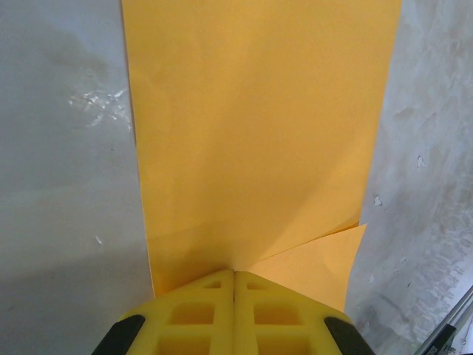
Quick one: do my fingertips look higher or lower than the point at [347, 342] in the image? higher
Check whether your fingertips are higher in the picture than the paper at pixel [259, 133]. no
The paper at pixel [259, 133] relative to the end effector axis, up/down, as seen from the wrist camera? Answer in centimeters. 4.6 centimeters up
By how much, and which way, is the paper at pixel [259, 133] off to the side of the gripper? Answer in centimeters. 0.7 centimeters to the right
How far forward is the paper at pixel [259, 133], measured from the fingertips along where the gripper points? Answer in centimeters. 1.4 centimeters
